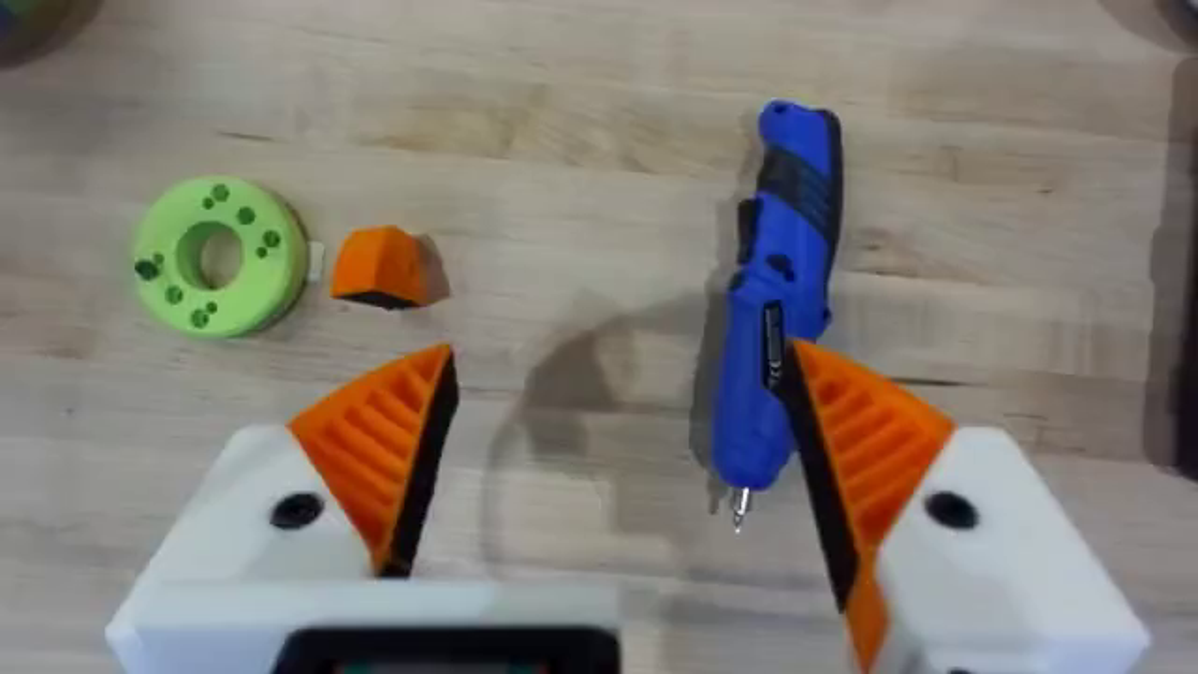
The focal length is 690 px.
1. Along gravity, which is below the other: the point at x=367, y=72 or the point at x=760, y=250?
point at x=367, y=72
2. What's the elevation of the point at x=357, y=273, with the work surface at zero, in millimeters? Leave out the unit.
84
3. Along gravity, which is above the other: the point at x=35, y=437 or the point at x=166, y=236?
point at x=166, y=236
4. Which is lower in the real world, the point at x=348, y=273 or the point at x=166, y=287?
point at x=166, y=287
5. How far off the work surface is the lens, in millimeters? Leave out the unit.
390
